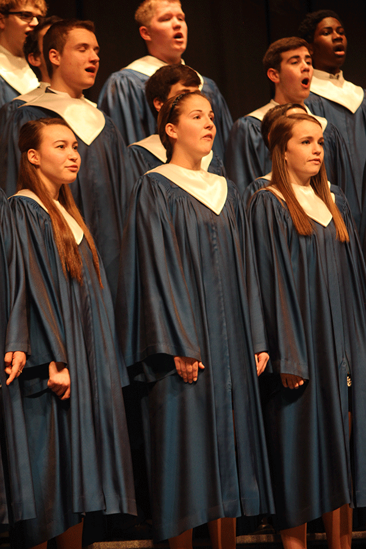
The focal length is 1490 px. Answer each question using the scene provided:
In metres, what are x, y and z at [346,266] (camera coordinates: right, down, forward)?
(0.77, -0.04, 7.04)

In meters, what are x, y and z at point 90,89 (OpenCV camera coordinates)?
(-0.61, -1.22, 9.78)

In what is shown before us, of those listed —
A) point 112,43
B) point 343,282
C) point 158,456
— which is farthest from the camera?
point 112,43

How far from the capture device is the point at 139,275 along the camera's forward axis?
637 cm

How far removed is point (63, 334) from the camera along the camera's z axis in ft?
19.5

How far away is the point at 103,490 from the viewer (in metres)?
5.80

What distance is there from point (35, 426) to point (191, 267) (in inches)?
42.0

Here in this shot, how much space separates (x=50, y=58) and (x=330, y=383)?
2.54 meters

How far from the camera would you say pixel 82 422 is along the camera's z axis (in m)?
5.79

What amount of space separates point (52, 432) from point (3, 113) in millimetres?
2392

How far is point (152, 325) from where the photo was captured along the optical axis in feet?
19.7

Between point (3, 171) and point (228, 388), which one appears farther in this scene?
point (3, 171)

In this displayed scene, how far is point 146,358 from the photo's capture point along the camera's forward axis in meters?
6.18

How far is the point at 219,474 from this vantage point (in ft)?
19.5

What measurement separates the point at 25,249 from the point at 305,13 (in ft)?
17.7

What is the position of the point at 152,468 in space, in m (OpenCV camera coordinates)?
(-0.12, 0.78, 5.96)

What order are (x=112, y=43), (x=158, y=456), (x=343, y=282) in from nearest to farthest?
1. (x=158, y=456)
2. (x=343, y=282)
3. (x=112, y=43)

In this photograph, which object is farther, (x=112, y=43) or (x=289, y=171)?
(x=112, y=43)

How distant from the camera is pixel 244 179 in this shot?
851 cm

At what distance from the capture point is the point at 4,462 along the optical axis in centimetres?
566

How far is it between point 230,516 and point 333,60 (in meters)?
4.74

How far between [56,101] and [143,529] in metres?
2.23

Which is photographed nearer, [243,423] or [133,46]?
[243,423]
